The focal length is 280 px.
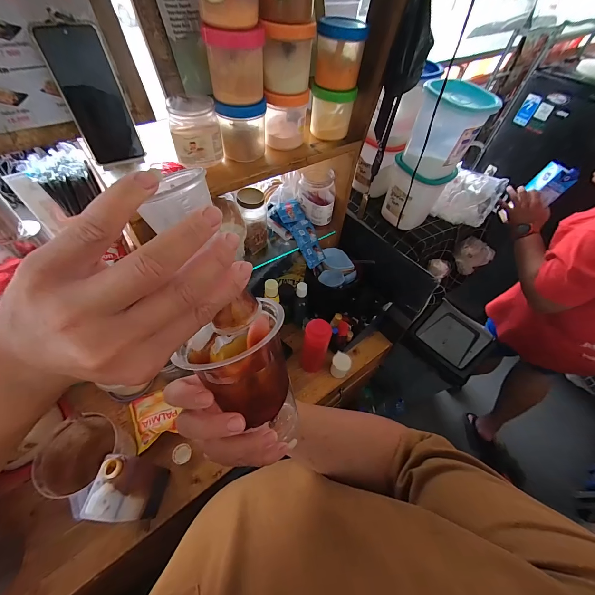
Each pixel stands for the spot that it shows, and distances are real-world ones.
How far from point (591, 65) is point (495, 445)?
6.075 feet

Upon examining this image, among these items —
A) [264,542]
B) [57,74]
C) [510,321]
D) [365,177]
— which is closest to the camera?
[264,542]

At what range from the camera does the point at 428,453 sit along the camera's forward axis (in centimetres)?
32.9

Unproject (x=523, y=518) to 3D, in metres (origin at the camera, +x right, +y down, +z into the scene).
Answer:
(0.183, 0.179, 0.227)

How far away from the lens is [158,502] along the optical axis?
0.605 metres

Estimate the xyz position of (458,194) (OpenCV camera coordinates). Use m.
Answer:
(0.460, -0.294, 0.801)

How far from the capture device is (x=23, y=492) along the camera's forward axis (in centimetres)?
59.9

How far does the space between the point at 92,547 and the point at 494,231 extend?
173.3 centimetres

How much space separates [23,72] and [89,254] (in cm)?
44.1

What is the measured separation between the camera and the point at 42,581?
532 mm

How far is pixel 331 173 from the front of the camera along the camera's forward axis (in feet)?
2.294

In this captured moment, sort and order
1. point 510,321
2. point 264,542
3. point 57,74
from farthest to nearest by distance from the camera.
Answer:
point 510,321 > point 57,74 > point 264,542

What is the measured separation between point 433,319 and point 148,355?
1.221 metres

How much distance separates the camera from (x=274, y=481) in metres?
0.375

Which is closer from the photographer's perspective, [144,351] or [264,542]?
[144,351]

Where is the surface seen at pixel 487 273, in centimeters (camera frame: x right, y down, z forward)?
(100.6, -12.7, 148.5)

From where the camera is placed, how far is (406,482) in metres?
0.310

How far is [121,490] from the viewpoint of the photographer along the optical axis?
1.548 feet

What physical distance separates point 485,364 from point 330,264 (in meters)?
0.849

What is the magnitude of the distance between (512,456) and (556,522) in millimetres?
1659

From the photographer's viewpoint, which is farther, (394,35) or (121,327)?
(394,35)

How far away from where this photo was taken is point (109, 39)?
401mm

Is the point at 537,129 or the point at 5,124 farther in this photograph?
the point at 537,129
